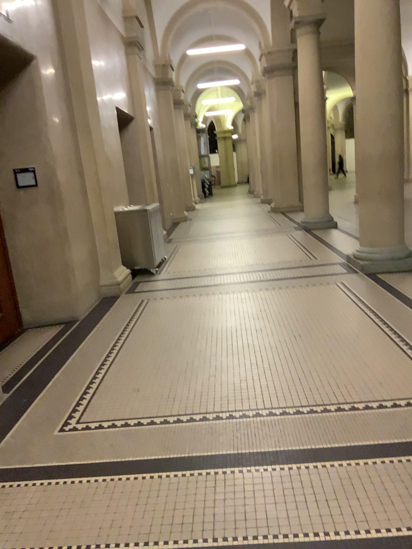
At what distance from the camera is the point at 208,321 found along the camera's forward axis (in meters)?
4.26

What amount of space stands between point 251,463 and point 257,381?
2.70ft

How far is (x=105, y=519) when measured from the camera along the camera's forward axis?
77.7 inches

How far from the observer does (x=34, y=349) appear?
13.4ft

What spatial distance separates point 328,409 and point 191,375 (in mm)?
1010

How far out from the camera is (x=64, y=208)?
4.94m

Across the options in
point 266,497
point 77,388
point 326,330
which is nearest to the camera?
point 266,497

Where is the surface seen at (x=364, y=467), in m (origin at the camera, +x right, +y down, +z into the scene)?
(0.74, 0.92, 2.10)

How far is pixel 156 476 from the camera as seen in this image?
2.20 m

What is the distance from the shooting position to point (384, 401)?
262cm

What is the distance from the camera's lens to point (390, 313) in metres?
3.97

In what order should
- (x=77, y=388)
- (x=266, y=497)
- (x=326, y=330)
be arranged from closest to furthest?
(x=266, y=497) < (x=77, y=388) < (x=326, y=330)

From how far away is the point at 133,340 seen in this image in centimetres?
400

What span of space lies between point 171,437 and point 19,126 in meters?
3.55

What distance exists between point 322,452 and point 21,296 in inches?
146

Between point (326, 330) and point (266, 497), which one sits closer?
point (266, 497)

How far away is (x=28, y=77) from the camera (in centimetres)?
449

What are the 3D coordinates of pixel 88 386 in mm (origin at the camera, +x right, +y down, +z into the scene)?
(-828, 832, 3219)

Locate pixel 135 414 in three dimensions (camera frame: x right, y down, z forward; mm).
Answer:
(-427, 888, 2777)

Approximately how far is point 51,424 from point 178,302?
2364 millimetres

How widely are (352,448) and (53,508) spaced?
4.71ft
